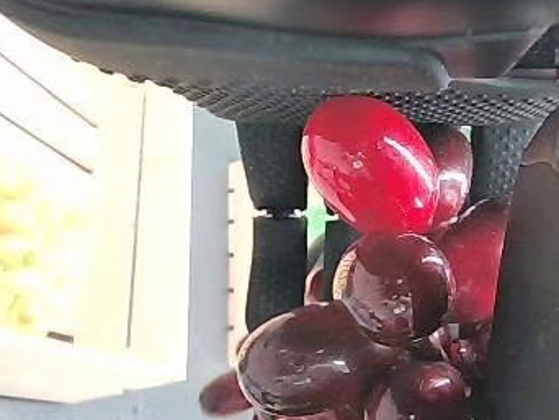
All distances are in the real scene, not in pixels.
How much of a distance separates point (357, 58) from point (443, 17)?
1.0 centimetres

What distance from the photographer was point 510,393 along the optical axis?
0.238 ft

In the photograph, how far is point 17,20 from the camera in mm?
66

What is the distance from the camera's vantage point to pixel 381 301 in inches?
3.27

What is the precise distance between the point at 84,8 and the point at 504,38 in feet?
0.14

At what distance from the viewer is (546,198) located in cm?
6.2

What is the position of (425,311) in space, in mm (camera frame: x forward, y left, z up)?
(84, -26, -18)

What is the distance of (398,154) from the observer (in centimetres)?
10.0

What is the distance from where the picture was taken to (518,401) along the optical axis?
7.0 centimetres

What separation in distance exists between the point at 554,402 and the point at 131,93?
0.58 meters

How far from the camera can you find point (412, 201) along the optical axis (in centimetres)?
10.0

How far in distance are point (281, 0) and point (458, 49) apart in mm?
19

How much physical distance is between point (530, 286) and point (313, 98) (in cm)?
5.7

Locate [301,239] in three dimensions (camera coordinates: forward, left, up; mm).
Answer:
(142, -6, -8)

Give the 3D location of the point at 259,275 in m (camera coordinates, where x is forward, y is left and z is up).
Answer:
(0.145, 0.005, -0.019)

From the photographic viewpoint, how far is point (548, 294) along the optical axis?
61 millimetres

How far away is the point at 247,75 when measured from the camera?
0.203 feet
